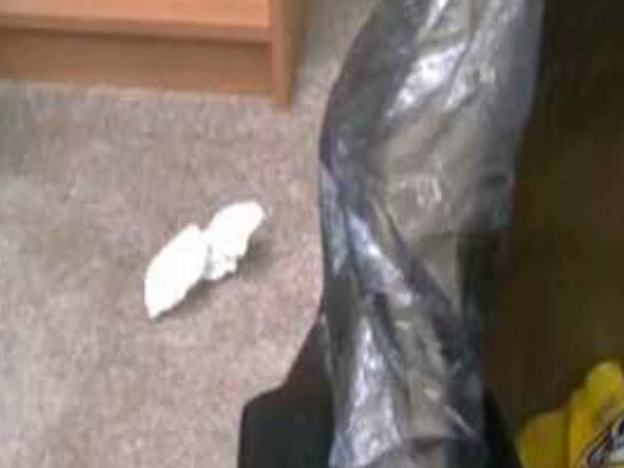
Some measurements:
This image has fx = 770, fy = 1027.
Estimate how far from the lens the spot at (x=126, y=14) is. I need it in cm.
About 77.9 centimeters
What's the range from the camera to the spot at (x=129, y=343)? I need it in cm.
About 64.3 centimeters
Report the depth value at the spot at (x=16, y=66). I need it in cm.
About 83.7 centimeters
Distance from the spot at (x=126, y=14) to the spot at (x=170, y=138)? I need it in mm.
About 100 millimeters
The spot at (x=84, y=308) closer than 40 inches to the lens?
Yep
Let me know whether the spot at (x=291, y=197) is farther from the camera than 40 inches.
Nope
